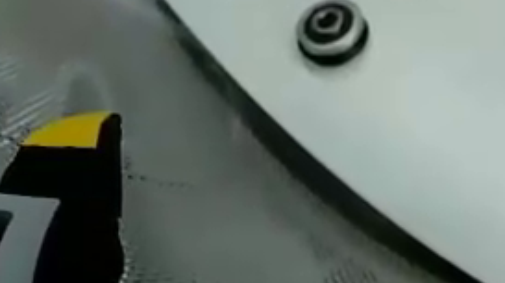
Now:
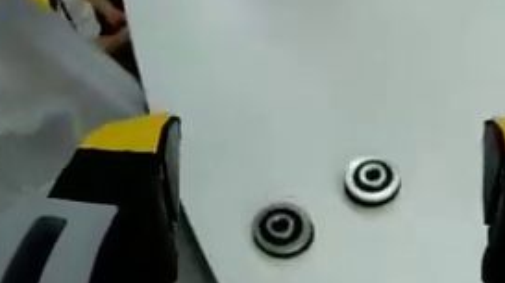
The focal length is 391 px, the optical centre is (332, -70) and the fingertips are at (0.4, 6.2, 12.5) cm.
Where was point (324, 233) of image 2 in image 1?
[374, 23]
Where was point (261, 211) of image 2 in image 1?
[304, 14]
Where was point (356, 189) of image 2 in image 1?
out of view
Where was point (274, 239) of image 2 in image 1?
[323, 37]
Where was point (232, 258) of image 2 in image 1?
[282, 85]
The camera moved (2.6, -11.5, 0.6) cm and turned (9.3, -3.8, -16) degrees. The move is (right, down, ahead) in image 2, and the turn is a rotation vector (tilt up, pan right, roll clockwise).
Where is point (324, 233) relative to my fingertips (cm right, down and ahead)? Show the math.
Same point in image 1: (374, 23)
Lens distortion: too large to triangulate
Depth ~ 22.3 cm
Right of the camera ~ -0.6 cm
Down from the camera ~ 22.2 cm
From the fingertips = (right, down, depth) - fingertips = (-0.6, 22.2, 22.3) - (0.4, 6.2, 12.5) = (-1.0, 16.0, 9.8) cm
Between the fingers? no
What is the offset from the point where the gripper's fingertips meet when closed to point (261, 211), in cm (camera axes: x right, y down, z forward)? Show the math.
Same point in image 1: (304, 14)
Lens distortion: too large to triangulate
Depth ~ 22.7 cm
Right of the camera ~ -5.1 cm
Down from the camera ~ 20.4 cm
From the fingertips = (right, down, depth) - fingertips = (-5.1, 20.4, 22.7) - (0.4, 6.2, 12.5) = (-5.5, 14.2, 10.2) cm
Between the fingers? no
